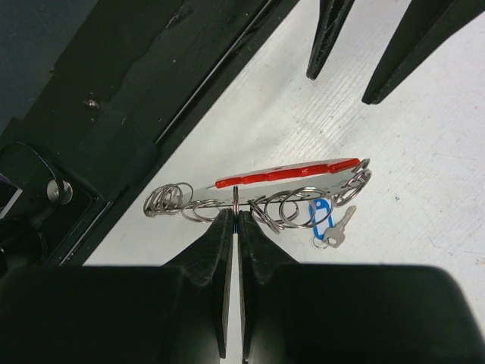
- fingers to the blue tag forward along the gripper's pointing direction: 11.3 centimeters.
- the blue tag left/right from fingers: Right 9.4 centimeters.
